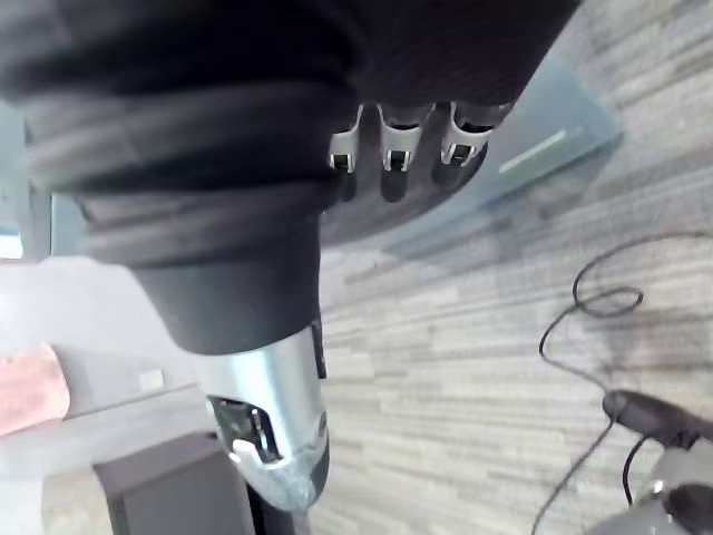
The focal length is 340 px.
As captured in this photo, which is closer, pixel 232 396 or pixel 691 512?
pixel 232 396

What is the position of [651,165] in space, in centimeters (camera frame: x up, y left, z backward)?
(16.0, -42.1, -46.3)

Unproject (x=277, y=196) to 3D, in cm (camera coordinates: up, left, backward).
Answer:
(1.2, 1.0, -4.7)

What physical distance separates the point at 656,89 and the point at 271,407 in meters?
0.646

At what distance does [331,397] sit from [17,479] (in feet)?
3.321

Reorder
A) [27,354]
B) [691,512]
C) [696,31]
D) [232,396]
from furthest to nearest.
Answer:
[27,354]
[696,31]
[691,512]
[232,396]

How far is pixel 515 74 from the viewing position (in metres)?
0.060

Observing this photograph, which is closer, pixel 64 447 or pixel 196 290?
pixel 196 290

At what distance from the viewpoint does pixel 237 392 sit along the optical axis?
6.2 centimetres

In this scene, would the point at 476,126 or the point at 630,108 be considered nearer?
the point at 476,126

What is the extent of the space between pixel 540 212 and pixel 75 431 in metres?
1.523

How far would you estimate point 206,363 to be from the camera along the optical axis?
61 millimetres

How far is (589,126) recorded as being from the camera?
0.504m

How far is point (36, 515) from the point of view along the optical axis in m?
1.018

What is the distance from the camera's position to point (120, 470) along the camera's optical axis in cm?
105.7

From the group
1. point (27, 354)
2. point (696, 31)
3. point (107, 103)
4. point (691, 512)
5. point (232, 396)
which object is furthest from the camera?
point (27, 354)

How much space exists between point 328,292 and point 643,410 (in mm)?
737

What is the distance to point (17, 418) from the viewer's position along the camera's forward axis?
1.028 m

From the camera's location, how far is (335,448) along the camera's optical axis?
3.365ft

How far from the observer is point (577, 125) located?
0.451 metres

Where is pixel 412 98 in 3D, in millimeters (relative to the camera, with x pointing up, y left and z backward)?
(34, -12, -62)

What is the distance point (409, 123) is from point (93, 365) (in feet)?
4.908

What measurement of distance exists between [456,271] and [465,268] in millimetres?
21
